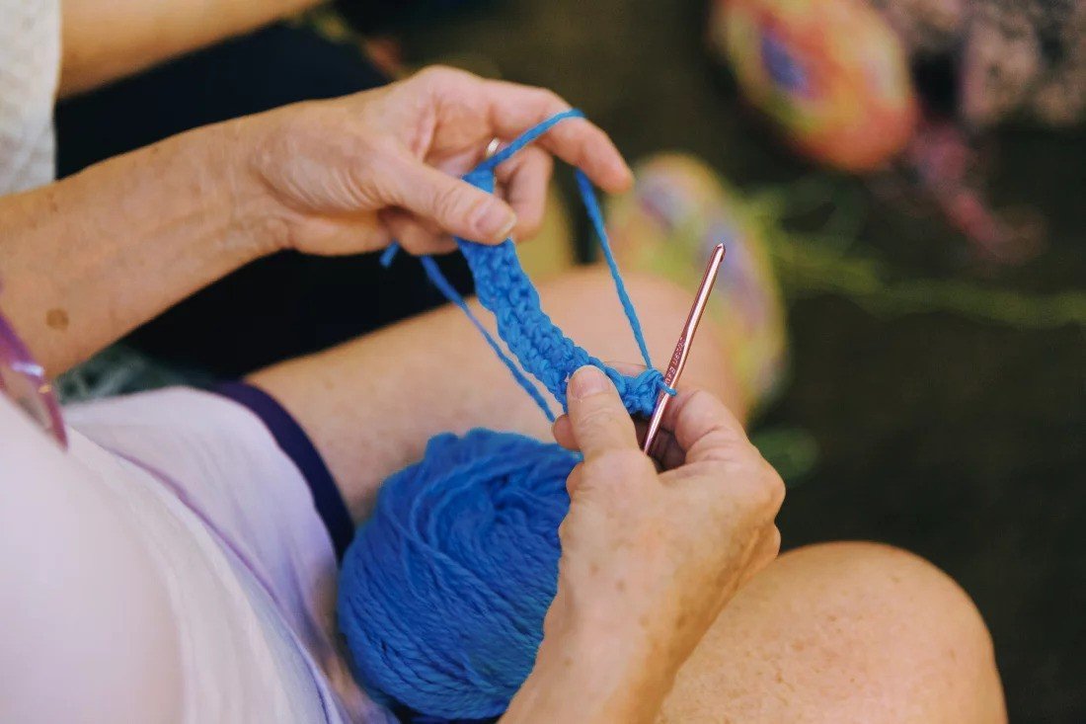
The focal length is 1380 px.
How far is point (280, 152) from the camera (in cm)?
64.0
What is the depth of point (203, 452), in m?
0.604
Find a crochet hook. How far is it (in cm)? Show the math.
Pixel: (683, 346)
Edge pixels: (647, 452), (723, 244)
Size in pixels = sqrt((723 - 647)^2 + (452 - 244)^2) = 221 px
True size ≈ 9.1 cm
Distance from the camera = focal length * true size / size in pixels = 1380 * 9.1 / 221 = 56.8 cm
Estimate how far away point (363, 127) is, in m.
0.631
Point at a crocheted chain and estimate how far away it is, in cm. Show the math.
Pixel: (527, 308)
Edge pixels: (468, 173), (631, 412)
Size in pixels = sqrt((631 - 468)^2 + (412 - 173)^2) = 289 px
True size ≈ 13.0 cm
Distance from the camera = focal length * true size / size in pixels = 1380 * 13.0 / 289 = 62.1 cm
